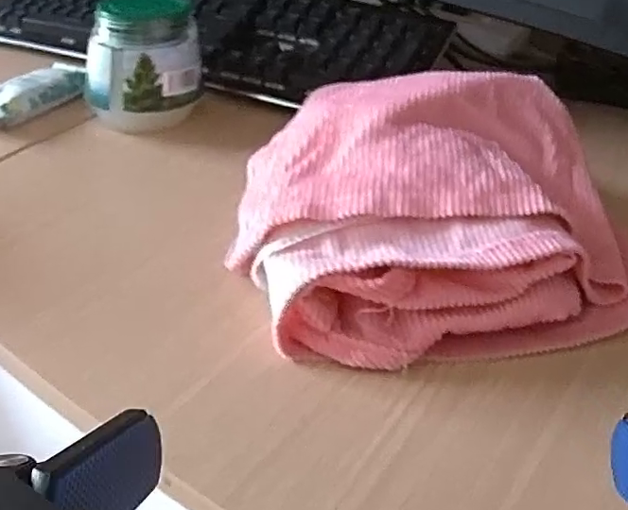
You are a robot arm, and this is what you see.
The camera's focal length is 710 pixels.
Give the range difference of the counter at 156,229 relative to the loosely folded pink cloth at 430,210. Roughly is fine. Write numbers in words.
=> six centimetres
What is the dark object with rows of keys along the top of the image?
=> It is a black computer keyboard.
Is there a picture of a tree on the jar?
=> Yes, there is.
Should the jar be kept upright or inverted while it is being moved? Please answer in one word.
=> Upright
